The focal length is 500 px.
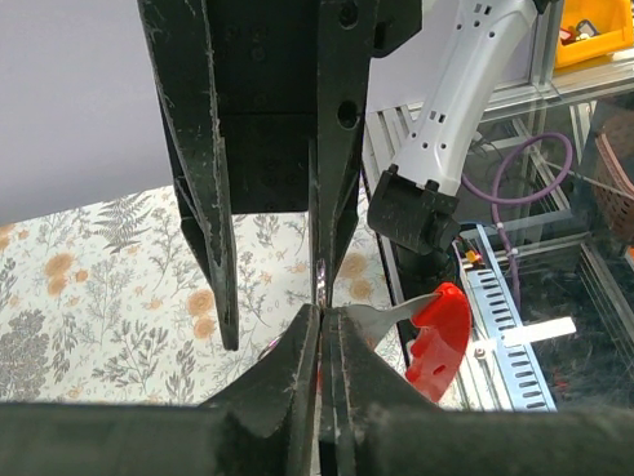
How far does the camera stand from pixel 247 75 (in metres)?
0.192

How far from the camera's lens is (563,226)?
610mm

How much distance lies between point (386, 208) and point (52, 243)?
566mm

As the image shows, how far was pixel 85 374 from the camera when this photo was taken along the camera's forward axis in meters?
0.626

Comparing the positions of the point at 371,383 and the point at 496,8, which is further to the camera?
the point at 496,8

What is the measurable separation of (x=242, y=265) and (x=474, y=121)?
35.4 centimetres

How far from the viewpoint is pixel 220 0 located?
17.4 centimetres

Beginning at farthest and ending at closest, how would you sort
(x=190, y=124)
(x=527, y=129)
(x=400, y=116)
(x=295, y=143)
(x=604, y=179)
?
(x=400, y=116)
(x=527, y=129)
(x=604, y=179)
(x=295, y=143)
(x=190, y=124)

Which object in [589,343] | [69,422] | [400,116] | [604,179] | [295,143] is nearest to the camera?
[69,422]

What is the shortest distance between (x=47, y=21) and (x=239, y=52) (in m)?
0.617

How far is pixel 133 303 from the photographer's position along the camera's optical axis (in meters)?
0.683

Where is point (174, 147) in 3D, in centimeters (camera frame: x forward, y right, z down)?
(18.0, -5.0, -3.2)

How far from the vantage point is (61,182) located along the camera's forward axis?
2.822ft

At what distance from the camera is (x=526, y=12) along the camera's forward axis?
1.482 feet

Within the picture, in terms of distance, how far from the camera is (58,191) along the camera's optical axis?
873 mm

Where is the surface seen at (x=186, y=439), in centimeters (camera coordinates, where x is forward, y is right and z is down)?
(3.2, -0.8, 1.3)

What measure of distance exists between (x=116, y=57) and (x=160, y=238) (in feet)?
0.852

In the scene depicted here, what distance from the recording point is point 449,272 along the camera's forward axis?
58.8cm

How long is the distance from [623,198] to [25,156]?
874 millimetres

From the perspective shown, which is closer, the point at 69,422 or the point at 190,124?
the point at 69,422

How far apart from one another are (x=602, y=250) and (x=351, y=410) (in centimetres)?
60.3

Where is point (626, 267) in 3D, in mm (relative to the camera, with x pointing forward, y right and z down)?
(556, 353, 34)

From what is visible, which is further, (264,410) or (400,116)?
(400,116)
